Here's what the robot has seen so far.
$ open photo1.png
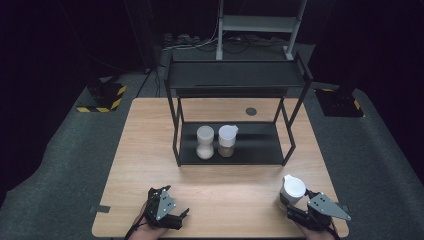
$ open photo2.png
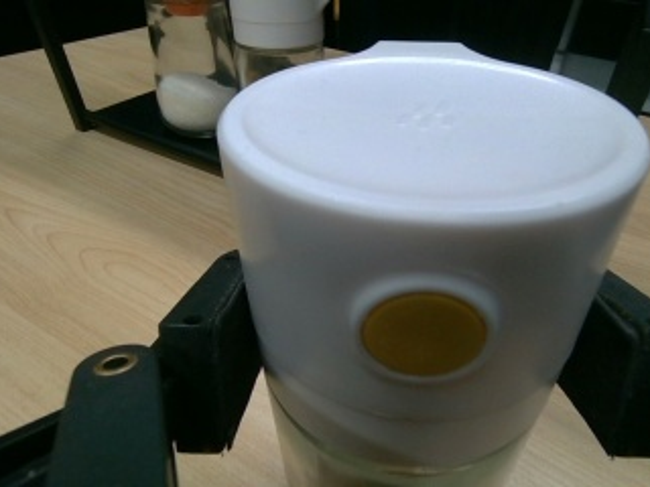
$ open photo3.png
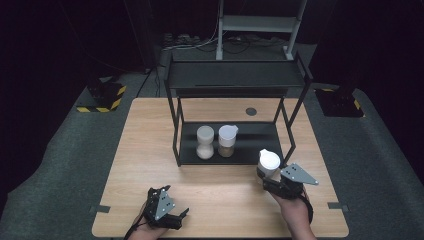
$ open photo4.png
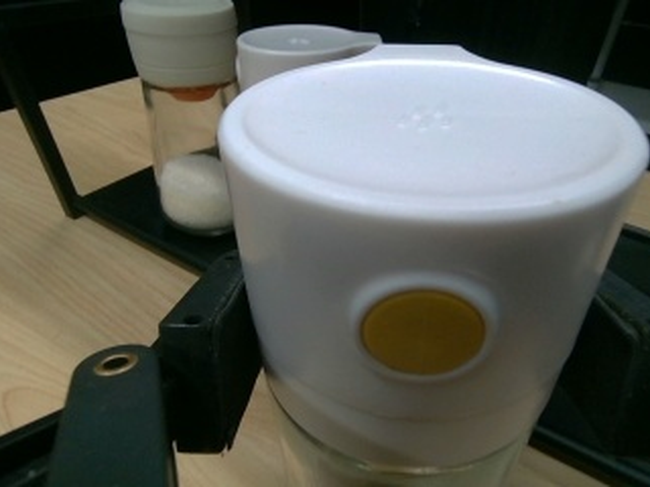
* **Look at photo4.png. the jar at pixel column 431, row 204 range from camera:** 40 millimetres.
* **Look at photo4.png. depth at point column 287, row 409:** 70 millimetres.
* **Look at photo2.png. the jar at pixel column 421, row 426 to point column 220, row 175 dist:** 299 millimetres.
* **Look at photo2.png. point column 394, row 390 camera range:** 53 millimetres.
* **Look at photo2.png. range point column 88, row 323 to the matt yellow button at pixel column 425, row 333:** 218 millimetres.
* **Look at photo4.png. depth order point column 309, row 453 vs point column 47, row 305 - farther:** Point column 47, row 305.
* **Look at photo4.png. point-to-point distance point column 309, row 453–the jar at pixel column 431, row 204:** 52 millimetres.
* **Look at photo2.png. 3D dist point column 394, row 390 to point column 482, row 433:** 18 millimetres.
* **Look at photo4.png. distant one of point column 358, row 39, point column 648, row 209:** Point column 648, row 209.
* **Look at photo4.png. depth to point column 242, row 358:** 78 millimetres.
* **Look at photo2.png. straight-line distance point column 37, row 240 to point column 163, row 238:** 72 millimetres.
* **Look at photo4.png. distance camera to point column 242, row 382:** 78 millimetres.
